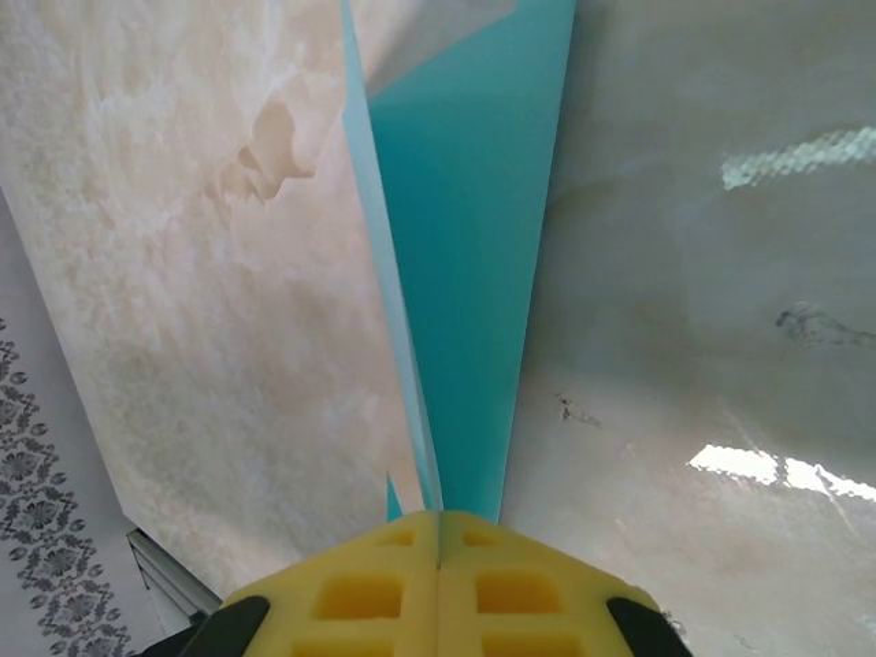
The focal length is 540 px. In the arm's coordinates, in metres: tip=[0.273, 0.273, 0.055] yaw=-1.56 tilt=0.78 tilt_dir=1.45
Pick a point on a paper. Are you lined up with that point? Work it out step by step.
Paper: pixel (463, 129)
Spot straight below the gripper: (579, 436)
Gap right in the image ≈ -0.031 m
Gap up in the image ≈ 0.066 m
Image right, in the arm's axes = (cos(yaw), sin(yaw)) = (cos(-1.56), sin(-1.56)) = (0.011, -1.000)
Image up, in the arm's axes = (-sin(yaw), cos(yaw)) = (1.000, 0.011)
Move = gap right × image right + gap up × image up = -0.031 × (0.011, -1.000) + 0.066 × (1.000, 0.011) = (0.066, 0.032) m
Target = tip + move = (0.273, 0.273) + (0.066, 0.032) = (0.339, 0.305) m
Length of the move = √(0.066² + 0.032²) = 0.073 m
Lined up (within 0.02 m)? 0.073 ≥ 0.02, so no
